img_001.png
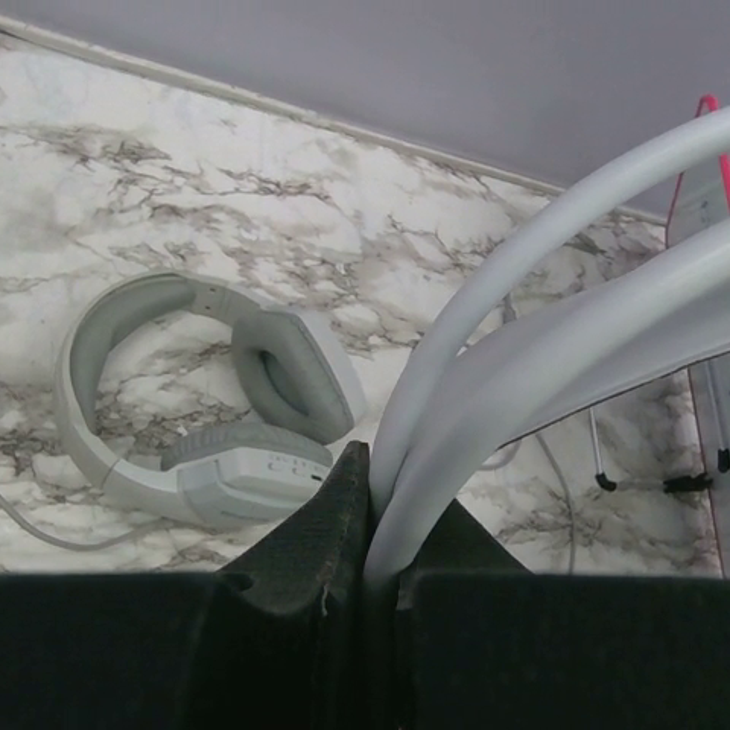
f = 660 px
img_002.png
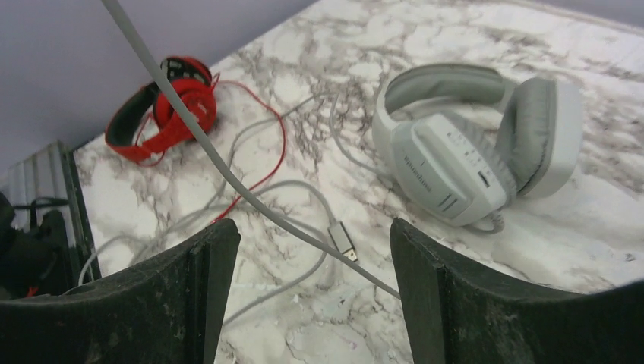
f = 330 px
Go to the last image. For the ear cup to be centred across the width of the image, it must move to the left.
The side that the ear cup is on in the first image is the left.
